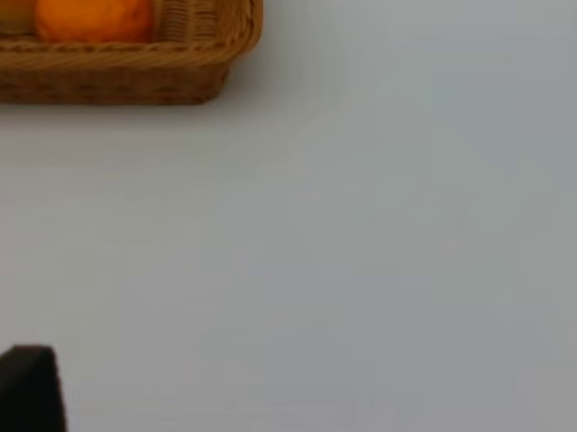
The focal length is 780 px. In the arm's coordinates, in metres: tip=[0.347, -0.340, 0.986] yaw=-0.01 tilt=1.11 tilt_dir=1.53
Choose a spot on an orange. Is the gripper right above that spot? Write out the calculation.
Orange: at (93, 3)
Going straight down, the gripper lands: below the picture
Error right in the picture ≈ -0.153 m
Error up in the picture ≈ 0.356 m
Picture right, in the arm's axes = (cos(yaw), sin(yaw)) = (cos(-0.01), sin(-0.01)) = (1.000, -0.010)
Picture up, in the arm's axes = (-sin(yaw), cos(yaw)) = (0.010, 1.000)
Move = error right * picture right + error up * picture up = -0.153 * (1.000, -0.010) + 0.356 * (0.010, 1.000) = (-0.149, 0.358) m
New position = tip + move = (0.347, -0.340) + (-0.149, 0.358) = (0.198, 0.018) m
Distance to move = sqrt((-0.149)^2 + 0.358^2) = 0.388 m
Lined up (within 0.02 m)? 0.388 >= 0.02, so no
